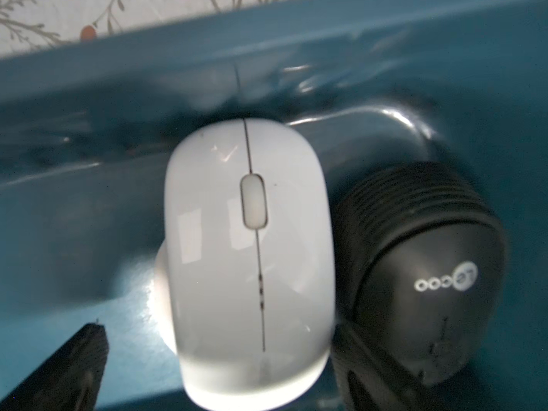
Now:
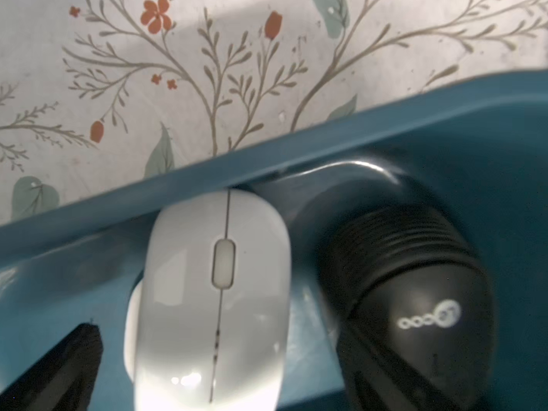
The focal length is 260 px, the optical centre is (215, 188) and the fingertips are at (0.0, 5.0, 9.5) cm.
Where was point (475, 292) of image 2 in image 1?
[494, 255]
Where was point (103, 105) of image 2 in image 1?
[98, 5]
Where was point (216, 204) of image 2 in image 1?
[233, 136]
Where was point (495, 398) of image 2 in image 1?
[480, 364]
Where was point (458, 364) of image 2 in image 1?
[463, 329]
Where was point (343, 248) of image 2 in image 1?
[359, 205]
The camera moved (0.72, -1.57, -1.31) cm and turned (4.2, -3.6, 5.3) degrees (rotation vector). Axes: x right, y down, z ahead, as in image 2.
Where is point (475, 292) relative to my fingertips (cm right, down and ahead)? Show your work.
In image 1: (494, 255)
Lens distortion: small
Without the rotation = (494, 255) rotated by (-4.2, 3.6, -5.3) degrees = (544, 252)
Disparity in x = 544 - 475 = 69 px
Pixels from centre = 544 - 215 = 329 px
Depth = (focal length * move right - pixels from centre * move ahead) / disparity = (260 * 0.72 - 329 * (-1.31)) / 69 = (187.2 - (-430.99)) / 69 = 618.19 / 69 = 9.0 cm
Right of the camera ≈ 9.0 cm
Down from the camera ≈ 3.4 cm
Offset = (right, down, depth) - fingertips = (9.0, 3.4, 9.0) - (0.0, 5.0, 9.5) = (9.0, -1.6, -0.5) cm
Between the fingers? no
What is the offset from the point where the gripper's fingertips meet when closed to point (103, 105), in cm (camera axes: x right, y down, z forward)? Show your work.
In image 1: (98, 5)
Lens distortion: small
Without the rotation = (98, 5) rotated by (-4.2, 3.6, -5.3) degrees = (108, 46)
Disparity in y = 46 - 105 = -59 px
Pixels from centre = 46 - 188 = -142 px
Depth = (focal length * move down - pixels from centre * move ahead) / disparity = (260 * (-1.57) - (-142) * (-1.31)) / (-59) = (-408.2 - 186.02) / (-59) = -594.22 / (-59) = 10.1 cm
Right of the camera ≈ -4.3 cm
Down from the camera ≈ -3.0 cm
Offset = (right, down, depth) - fingertips = (-4.3, -3.0, 10.1) - (0.0, 5.0, 9.5) = (-4.3, -8.0, 0.6) cm
Between the fingers? no
